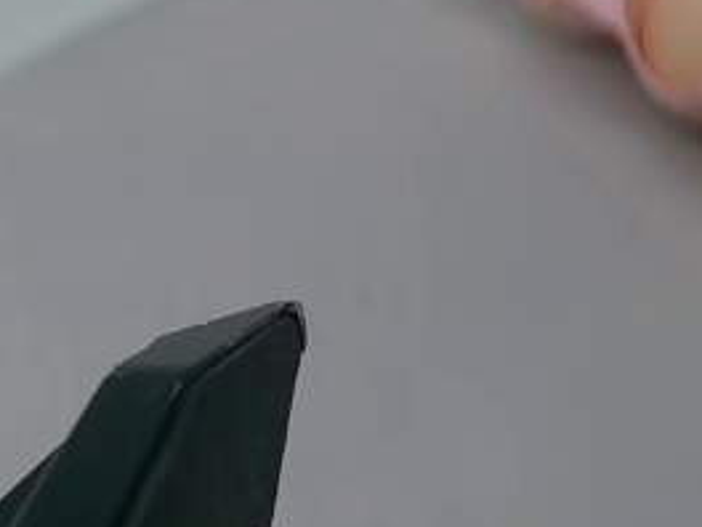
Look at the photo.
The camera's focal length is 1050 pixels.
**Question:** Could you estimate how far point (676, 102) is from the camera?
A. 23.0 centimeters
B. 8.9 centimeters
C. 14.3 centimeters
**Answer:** A

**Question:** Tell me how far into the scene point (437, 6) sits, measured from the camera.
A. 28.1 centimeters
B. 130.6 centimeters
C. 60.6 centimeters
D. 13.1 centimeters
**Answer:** A

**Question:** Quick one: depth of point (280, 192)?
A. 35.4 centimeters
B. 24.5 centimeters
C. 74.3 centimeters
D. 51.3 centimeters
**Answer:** B

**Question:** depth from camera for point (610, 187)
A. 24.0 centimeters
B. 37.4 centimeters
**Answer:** A

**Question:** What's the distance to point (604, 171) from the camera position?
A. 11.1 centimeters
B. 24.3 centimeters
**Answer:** B

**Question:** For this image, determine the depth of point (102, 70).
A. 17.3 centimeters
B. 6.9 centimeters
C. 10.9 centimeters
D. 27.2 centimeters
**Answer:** D

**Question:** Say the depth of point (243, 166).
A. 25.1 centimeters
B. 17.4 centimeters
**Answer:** A

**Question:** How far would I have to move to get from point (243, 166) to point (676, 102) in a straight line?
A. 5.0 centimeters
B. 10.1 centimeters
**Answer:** B

